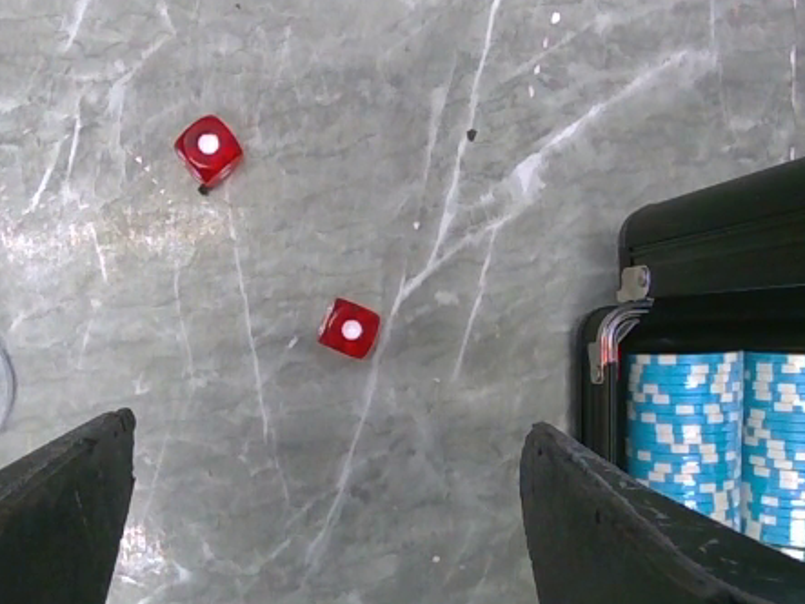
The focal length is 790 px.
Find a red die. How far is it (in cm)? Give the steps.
Pixel: (208, 146)
Edge pixels: (192, 125), (225, 175)
Apparent size = √((225 - 192)² + (175 - 125)²) = 60 px
Physical size ≈ 1.9 cm
Distance from the camera = focal length · physical size / apparent size = 790 · 1.9 / 60 = 25.0 cm
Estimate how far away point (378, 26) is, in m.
0.284
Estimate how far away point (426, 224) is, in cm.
29.1
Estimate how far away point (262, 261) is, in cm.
28.2
